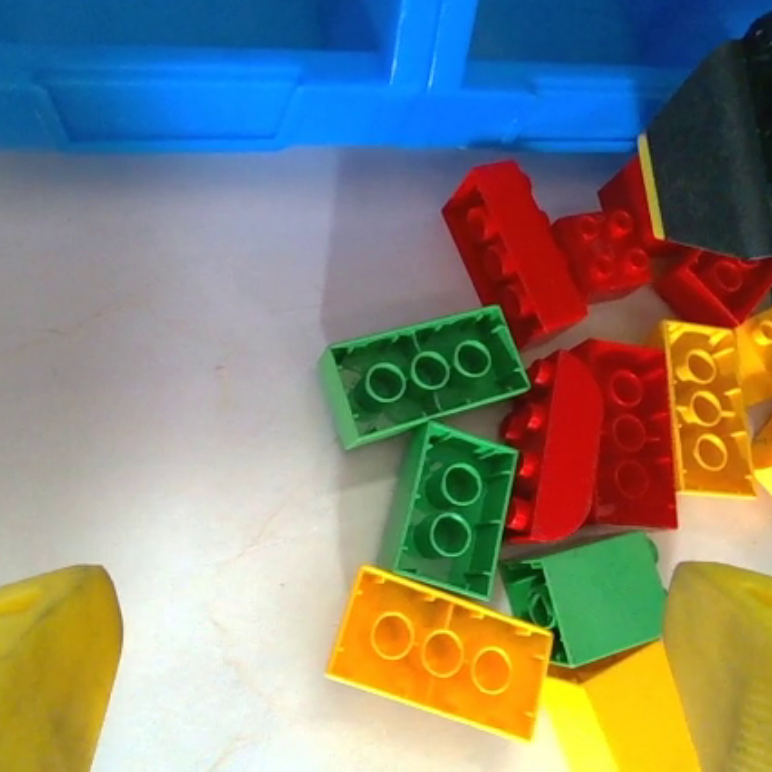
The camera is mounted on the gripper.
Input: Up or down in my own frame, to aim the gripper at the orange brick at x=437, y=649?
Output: down
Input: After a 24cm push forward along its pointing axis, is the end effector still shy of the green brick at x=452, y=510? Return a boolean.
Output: false
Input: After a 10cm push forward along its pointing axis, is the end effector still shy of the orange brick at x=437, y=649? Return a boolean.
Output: false
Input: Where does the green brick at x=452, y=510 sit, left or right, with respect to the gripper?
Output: right
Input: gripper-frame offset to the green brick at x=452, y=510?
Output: right by 2.1cm, down by 7.5cm, forward by 11.0cm
